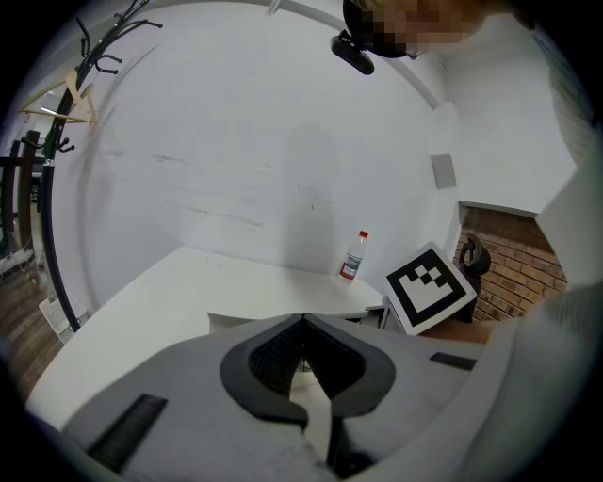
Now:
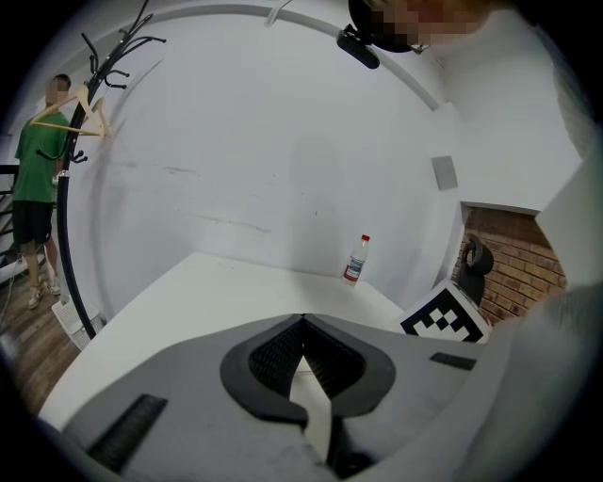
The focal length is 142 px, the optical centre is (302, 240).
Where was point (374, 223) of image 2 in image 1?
[371, 220]
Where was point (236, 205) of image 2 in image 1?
[226, 196]
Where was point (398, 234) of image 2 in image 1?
[395, 232]
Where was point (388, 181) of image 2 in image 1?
[387, 176]
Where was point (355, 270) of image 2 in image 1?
[352, 268]
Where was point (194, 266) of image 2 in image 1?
[180, 261]
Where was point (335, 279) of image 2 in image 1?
[330, 276]
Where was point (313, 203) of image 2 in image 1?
[309, 196]
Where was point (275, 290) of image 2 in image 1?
[267, 288]
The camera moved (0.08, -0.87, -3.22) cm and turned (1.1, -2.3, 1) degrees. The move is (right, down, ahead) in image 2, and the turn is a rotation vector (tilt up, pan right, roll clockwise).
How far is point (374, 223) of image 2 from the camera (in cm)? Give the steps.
Match in image 1: (371, 220)
Lens distortion: small
Corrected for the turn = (371, 220) rotated by (-1.1, 2.3, -1) degrees = (378, 221)
Disparity in x = 378 − 374 = 4 px, too small to triangulate
Depth ≈ 66.9 cm
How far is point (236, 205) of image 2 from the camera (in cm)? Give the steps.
Match in image 1: (226, 196)
Lens distortion: too large to triangulate
Depth ≈ 50.5 cm
